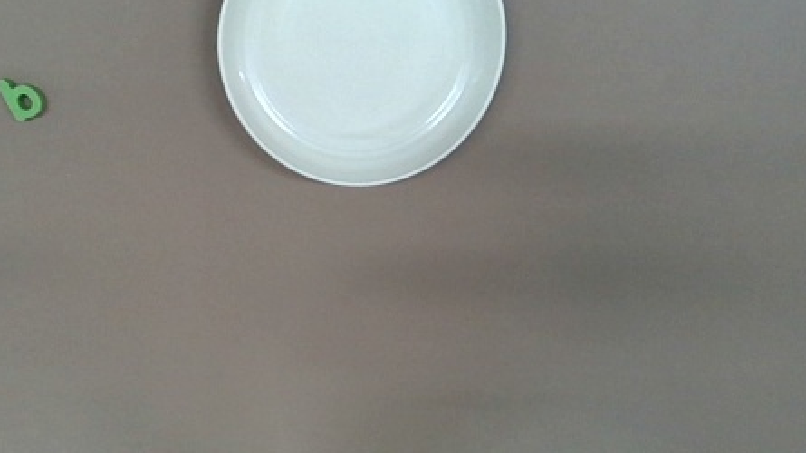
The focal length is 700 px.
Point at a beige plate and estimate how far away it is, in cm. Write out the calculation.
Position in the image: (361, 37)
Edges: (218, 38), (506, 38)
Span in the image = 506 - 218 = 288 px
Actual span ~ 19.8 cm
Depth = focal length * actual span / span in the image = 700 * 19.8 / 288 = 48.1 cm
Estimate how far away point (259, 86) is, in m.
0.504
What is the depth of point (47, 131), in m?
0.524
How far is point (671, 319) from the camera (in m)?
0.583
